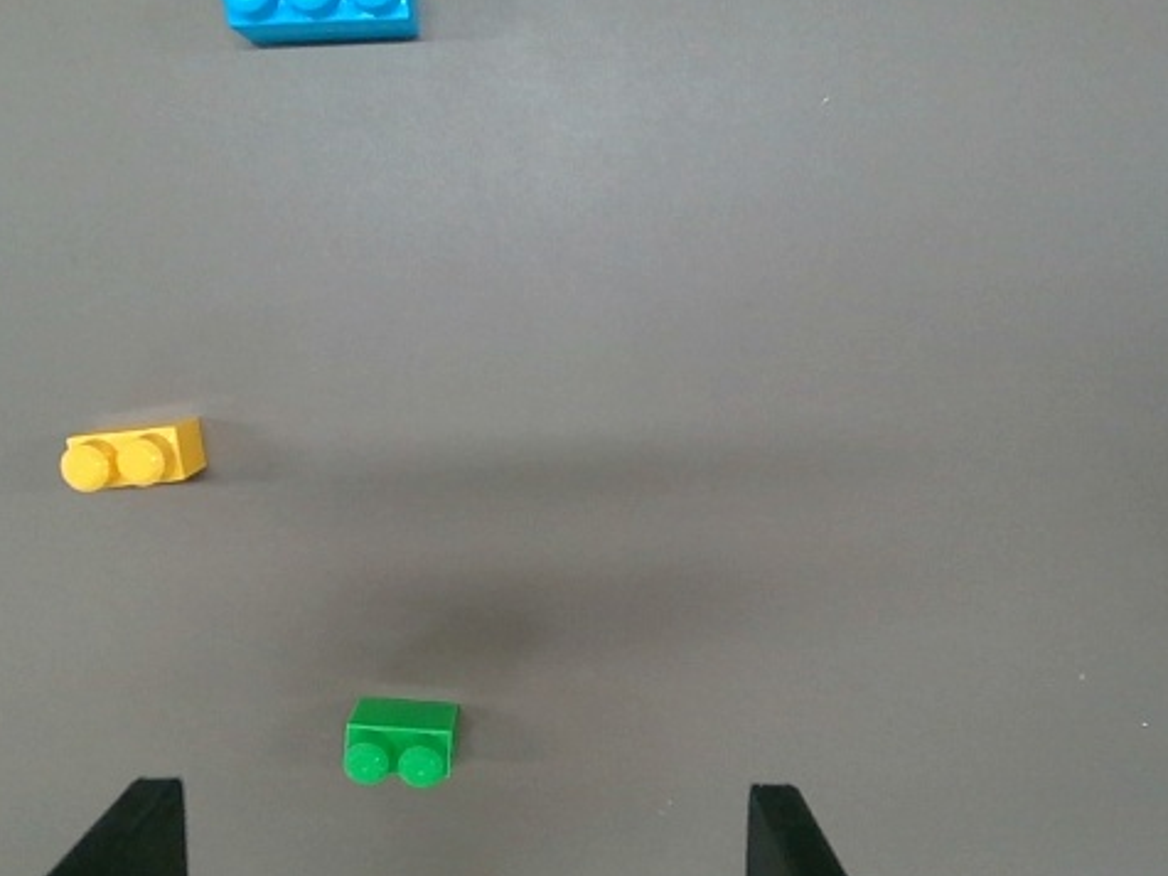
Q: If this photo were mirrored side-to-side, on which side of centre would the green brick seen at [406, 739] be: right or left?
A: right
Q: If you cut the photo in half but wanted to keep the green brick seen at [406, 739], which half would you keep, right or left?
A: left
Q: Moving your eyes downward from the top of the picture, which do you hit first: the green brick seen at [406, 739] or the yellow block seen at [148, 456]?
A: the yellow block
